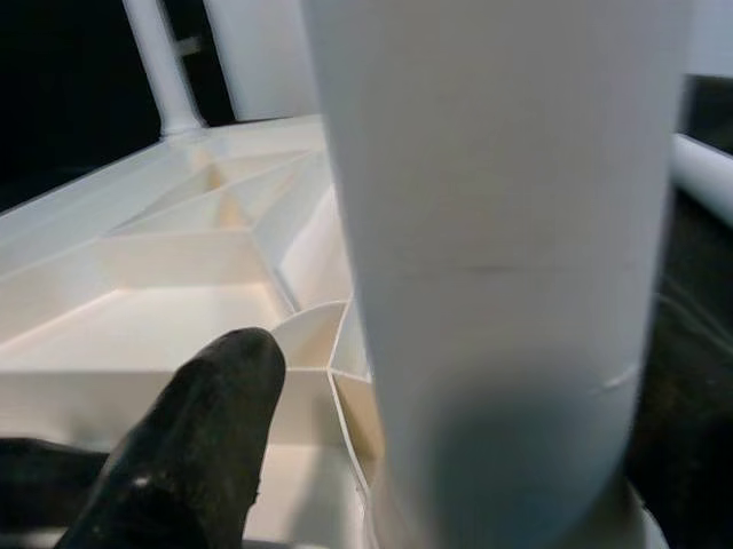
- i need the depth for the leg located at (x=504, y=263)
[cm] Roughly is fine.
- I'd say 5 cm.
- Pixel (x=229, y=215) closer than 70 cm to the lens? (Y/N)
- Y
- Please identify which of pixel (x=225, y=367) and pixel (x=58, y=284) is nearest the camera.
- Pixel (x=225, y=367), it seems.
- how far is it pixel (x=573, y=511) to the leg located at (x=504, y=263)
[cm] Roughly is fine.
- It's about 4 cm.
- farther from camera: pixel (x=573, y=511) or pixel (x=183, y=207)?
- It would be pixel (x=183, y=207).
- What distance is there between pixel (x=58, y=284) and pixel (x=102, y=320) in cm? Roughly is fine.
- My estimate is 4 cm.
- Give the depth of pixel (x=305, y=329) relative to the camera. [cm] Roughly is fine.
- Its depth is about 18 cm.
